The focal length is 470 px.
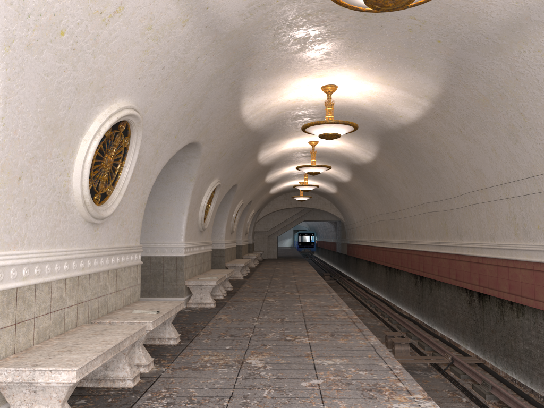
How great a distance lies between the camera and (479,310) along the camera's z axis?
915 centimetres

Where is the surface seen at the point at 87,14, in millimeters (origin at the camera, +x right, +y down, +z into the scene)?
(-1285, -1322, 3289)

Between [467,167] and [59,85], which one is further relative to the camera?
[467,167]

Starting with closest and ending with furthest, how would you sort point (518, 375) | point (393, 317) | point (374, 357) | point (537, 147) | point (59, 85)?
point (59, 85) < point (374, 357) < point (537, 147) < point (518, 375) < point (393, 317)

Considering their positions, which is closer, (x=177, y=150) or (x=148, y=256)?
(x=177, y=150)

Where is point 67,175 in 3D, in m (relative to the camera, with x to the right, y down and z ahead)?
(-1.74, -0.25, 4.01)

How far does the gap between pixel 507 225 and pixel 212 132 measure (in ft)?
16.7

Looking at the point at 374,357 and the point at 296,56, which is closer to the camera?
the point at 374,357

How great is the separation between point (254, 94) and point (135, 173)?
112 inches

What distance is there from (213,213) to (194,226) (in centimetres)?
216

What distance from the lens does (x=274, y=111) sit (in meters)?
9.25

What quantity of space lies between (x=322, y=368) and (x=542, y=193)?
4088 millimetres

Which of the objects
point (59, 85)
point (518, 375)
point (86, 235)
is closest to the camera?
point (59, 85)

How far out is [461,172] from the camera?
8870 mm

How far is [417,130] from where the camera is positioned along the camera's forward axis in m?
9.22

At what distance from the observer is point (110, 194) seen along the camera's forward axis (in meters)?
4.96

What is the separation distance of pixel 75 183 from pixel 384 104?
20.7ft

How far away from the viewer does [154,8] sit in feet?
12.8

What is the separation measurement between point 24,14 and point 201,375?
3.38 metres

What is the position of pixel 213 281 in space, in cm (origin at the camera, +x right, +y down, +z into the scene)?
(-111, 148, 896)

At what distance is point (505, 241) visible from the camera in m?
7.82

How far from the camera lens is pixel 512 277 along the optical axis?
761 cm

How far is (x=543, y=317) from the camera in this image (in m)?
6.88
